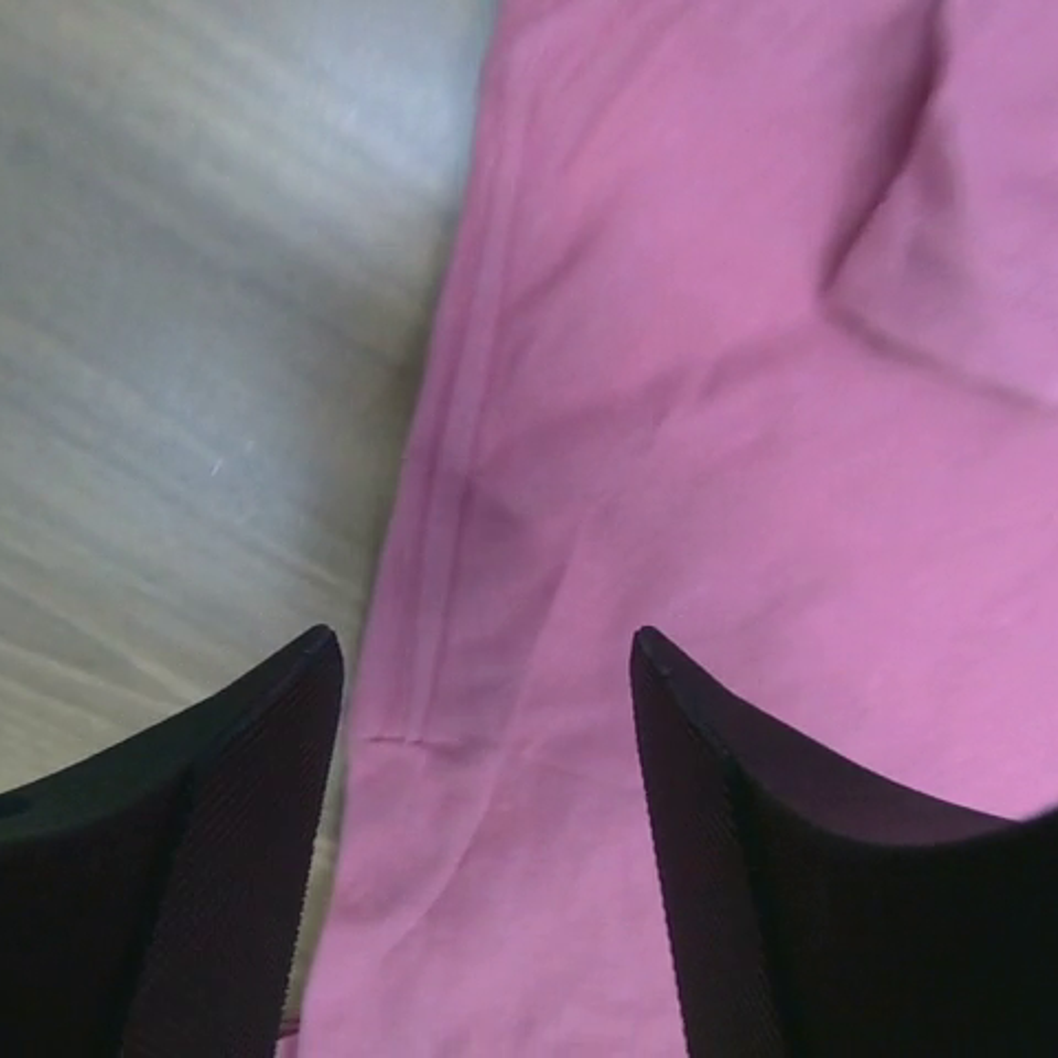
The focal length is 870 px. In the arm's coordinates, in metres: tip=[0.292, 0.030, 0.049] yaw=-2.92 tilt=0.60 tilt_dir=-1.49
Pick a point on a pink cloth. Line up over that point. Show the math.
Pink cloth: at (904, 490)
Spot straight below the gripper: (471, 580)
Offset right in the image ≈ 0.093 m
Offset up in the image ≈ 0.018 m
Image right, in the arm's axes = (cos(yaw), sin(yaw)) = (cos(-2.92), sin(-2.92)) = (-0.976, -0.220)
Image up, in the arm's axes = (-sin(yaw), cos(yaw)) = (0.220, -0.976)
Move = offset right · image right + offset up · image up = 0.093 · (-0.976, -0.220) + 0.018 · (0.220, -0.976) = (-0.087, -0.038) m
Goal = tip + move = (0.292, 0.030) + (-0.087, -0.038) = (0.205, -0.008) m
Distance to move = √((-0.087)² + (-0.038)²) = 0.095 m
Already lined up (within 0.02 m)? 0.095 ≥ 0.02, so no
